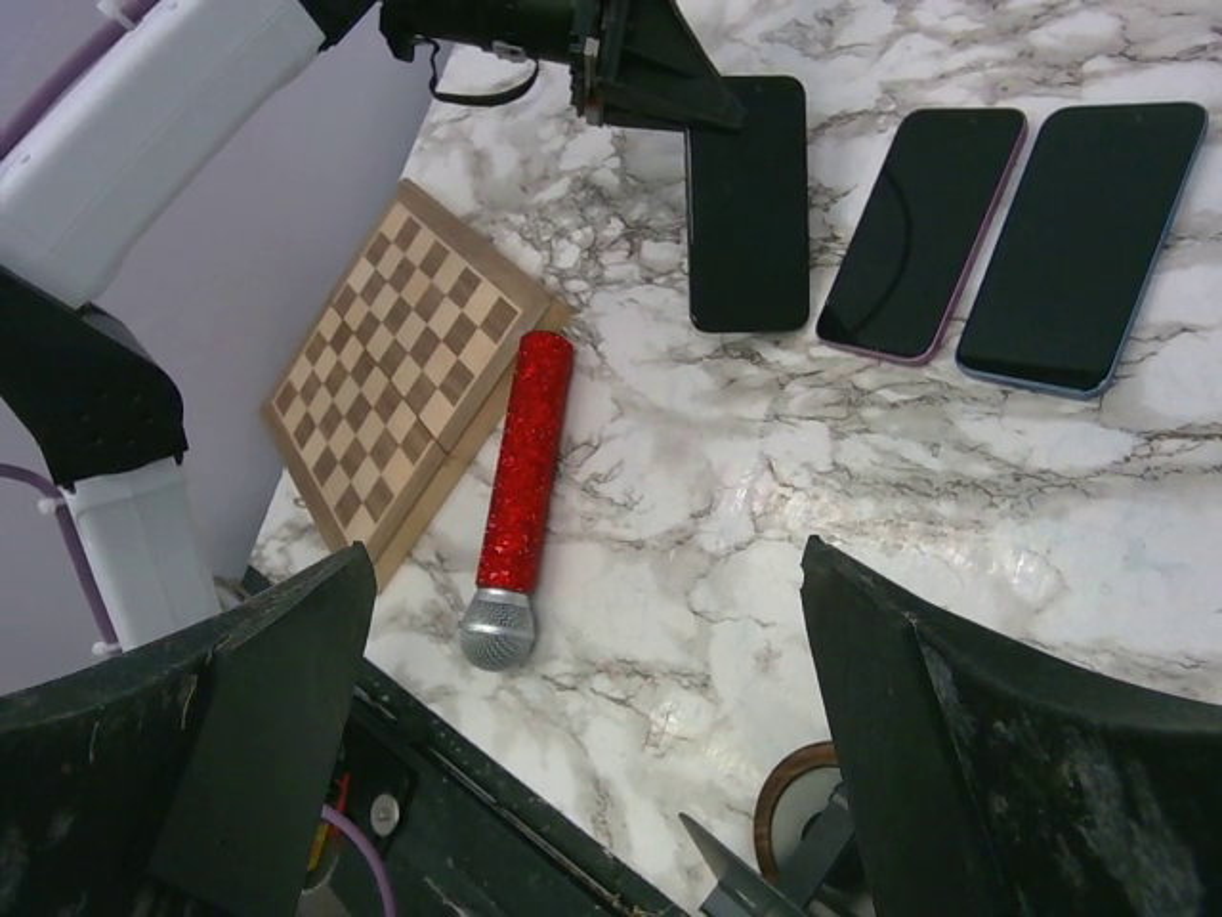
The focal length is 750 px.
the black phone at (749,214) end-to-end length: 0.15 m.
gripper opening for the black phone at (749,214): 0.07 m.
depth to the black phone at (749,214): 0.43 m.
